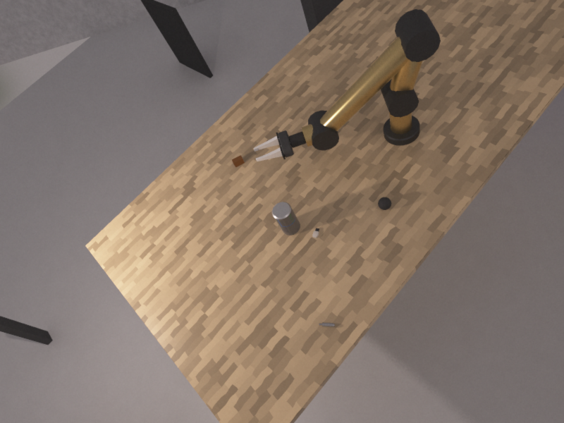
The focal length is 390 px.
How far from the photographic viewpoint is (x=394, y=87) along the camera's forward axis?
1216 mm

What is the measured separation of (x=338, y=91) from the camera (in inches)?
63.93

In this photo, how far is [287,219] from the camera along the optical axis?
1.248 metres

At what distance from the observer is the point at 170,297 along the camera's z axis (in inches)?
53.32

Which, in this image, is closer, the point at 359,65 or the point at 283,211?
the point at 283,211

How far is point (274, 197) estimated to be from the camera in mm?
1440

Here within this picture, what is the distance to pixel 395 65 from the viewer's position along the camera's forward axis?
113.3cm

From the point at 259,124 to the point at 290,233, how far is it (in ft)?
1.901

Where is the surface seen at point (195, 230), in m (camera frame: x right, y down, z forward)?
(-0.328, 0.071, 1.473)

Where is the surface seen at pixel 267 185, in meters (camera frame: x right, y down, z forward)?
(-0.055, -0.101, 1.481)

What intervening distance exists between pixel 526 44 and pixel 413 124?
1.814 ft

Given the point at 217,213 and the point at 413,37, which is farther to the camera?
the point at 217,213

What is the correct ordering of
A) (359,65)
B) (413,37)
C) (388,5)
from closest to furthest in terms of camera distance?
(413,37) < (359,65) < (388,5)

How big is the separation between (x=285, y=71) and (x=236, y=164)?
0.549 metres

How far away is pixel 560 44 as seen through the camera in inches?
55.32

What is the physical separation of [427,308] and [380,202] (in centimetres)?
98.7

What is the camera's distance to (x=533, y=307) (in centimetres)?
183.8

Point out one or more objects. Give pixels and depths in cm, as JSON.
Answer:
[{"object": "ball", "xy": [384, 203], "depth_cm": 124.5}, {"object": "can", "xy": [285, 218], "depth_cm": 123.9}]
